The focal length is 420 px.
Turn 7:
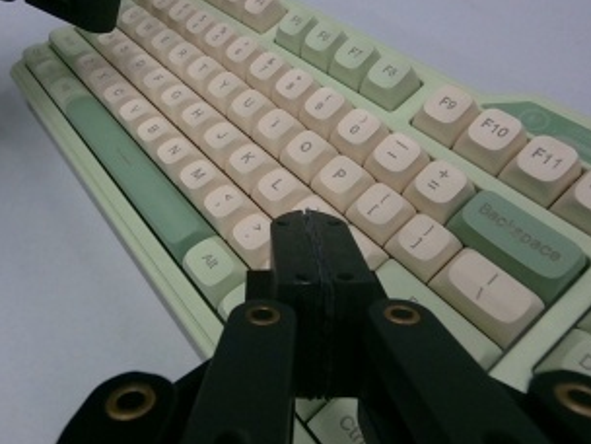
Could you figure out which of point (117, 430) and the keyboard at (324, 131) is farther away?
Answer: the keyboard at (324, 131)
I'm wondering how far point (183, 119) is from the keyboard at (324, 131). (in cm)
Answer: 6.4 cm
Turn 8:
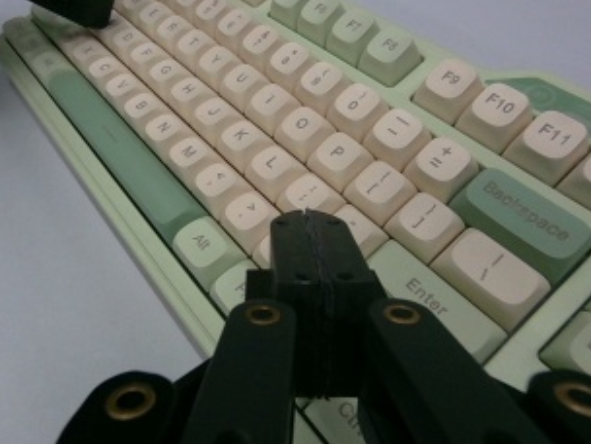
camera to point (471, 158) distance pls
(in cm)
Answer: 13.6 cm
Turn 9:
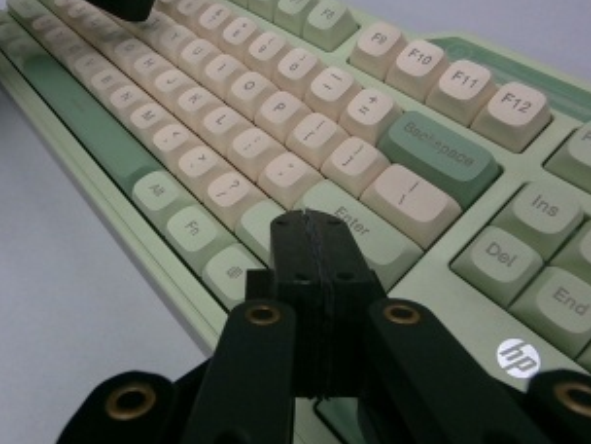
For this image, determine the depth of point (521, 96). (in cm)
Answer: 13.9 cm
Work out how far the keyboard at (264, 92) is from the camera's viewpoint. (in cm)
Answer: 16.9 cm
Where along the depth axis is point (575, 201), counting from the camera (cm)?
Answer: 12.2 cm
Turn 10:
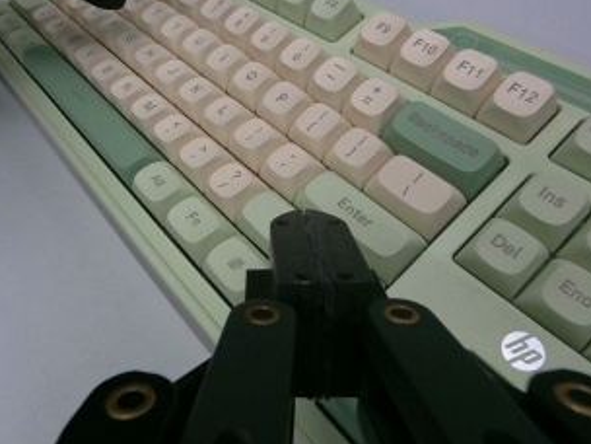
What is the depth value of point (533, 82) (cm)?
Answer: 13.7 cm
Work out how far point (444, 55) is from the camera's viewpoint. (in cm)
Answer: 15.1 cm
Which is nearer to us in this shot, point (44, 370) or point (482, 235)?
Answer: point (482, 235)
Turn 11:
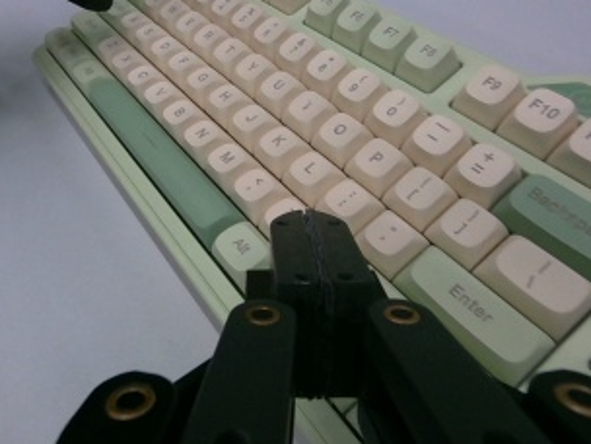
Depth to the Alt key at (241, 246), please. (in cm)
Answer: 14.4 cm
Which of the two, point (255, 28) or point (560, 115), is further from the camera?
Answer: point (255, 28)
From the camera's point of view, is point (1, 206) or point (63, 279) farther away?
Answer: point (1, 206)
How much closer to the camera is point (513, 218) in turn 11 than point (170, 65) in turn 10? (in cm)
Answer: 5.2 cm
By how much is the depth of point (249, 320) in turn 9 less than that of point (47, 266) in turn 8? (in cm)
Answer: 10.8 cm
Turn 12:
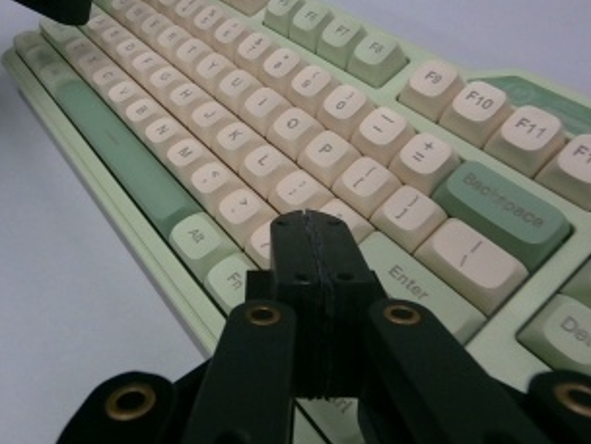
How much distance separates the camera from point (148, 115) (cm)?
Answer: 18.2 cm
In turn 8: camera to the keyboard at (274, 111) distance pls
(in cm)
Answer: 16.2 cm
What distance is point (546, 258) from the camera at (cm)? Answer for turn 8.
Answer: 11.9 cm
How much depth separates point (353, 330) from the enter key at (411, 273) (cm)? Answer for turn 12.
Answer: 5.4 cm
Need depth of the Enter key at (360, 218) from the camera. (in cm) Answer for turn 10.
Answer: 13.1 cm
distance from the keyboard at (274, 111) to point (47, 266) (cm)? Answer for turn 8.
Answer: 11.8 cm
